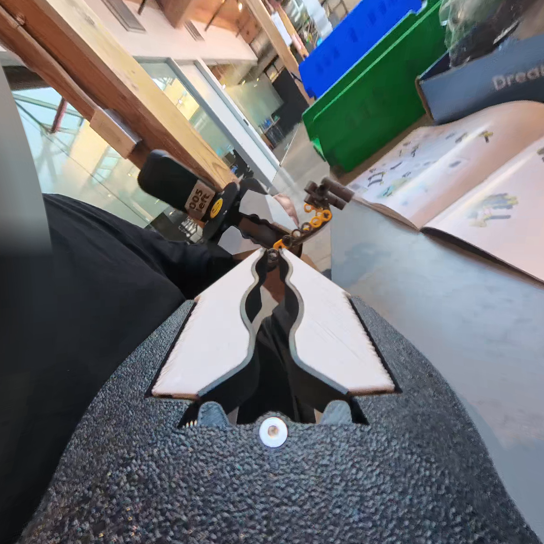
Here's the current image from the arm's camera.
how far apart pixel <337, 534> and pixel <420, 13>
[m] Format: JSON
Answer: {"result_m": 0.698}
Say whether pixel <329, 376> sits closer to the lens than pixel <420, 13> does. Format: JSON
Answer: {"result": true}
Depth to pixel <447, 336>, please. [m] Format: JSON
Answer: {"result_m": 0.140}
Looking at this photo, what's the depth of pixel <157, 345>, in m? Format: JSON
Answer: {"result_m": 0.076}
Give me the range from the camera to pixel <337, 534>. [m] Format: JSON
Answer: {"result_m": 0.038}
Roughly how far is pixel <447, 336> from pixel <329, 376> in the actual scene, in m? Format: JSON
Answer: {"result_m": 0.114}
Camera distance of pixel <144, 181>, in m? Format: JSON
Answer: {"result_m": 0.242}
